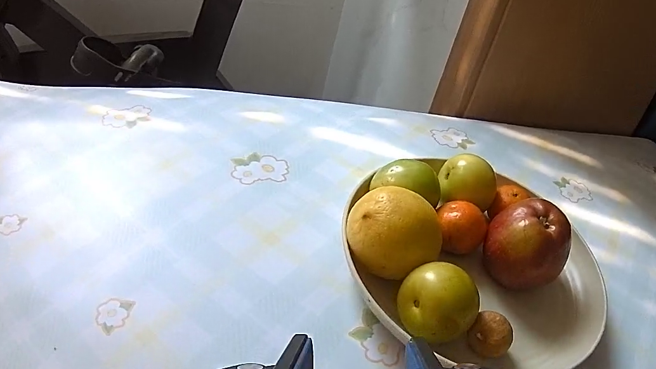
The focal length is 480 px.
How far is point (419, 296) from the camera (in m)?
0.25
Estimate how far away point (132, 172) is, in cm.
32.6
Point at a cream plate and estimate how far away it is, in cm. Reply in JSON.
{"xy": [556, 321], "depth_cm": 31.2}
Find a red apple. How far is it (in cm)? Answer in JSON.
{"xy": [528, 238], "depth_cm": 28.6}
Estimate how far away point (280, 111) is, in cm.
42.7
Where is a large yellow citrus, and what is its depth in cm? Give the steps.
Position in the image: (394, 232)
Opposite edges: (353, 252), (433, 208)
Apparent size = √((433 - 353)² + (252 - 208)²) = 91 px
True size ≈ 5.4 cm
Depth = focal length × true size / apparent size = 480 × 5.4 / 91 = 28.5 cm
